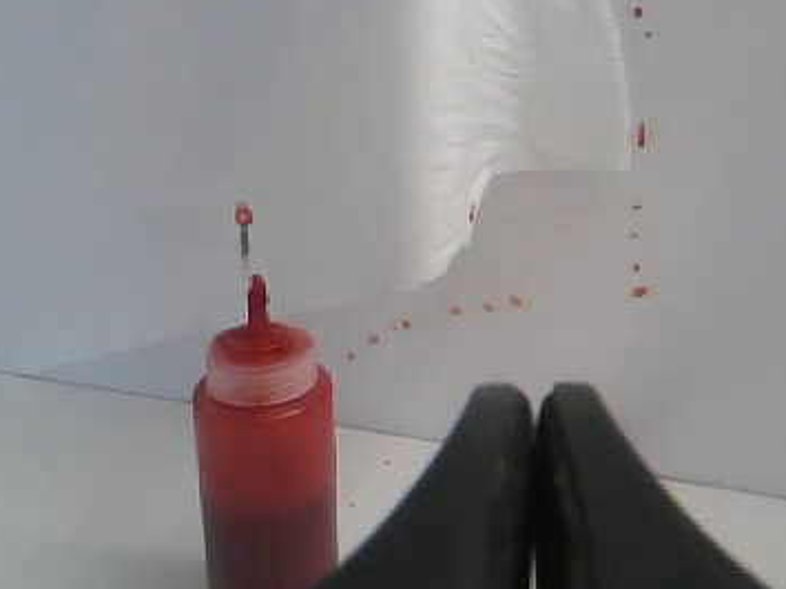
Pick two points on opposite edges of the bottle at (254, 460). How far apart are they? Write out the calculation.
Actual span ≈ 6.7 cm
Edges: (199, 462), (334, 458)
Span in the image = sqrt((334 - 199)^2 + (462 - 458)^2) = 135 px
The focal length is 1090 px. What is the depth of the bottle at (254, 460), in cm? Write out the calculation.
Distance from the camera = focal length * actual span / span in the image = 1090 * 6.7 / 135 = 54.1 cm
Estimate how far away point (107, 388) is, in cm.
84.3
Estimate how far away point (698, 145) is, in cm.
64.8
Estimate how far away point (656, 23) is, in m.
0.624
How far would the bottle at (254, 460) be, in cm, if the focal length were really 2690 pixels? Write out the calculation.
Distance from the camera = focal length * actual span / span in the image = 2690 * 6.7 / 135 = 133.5 cm
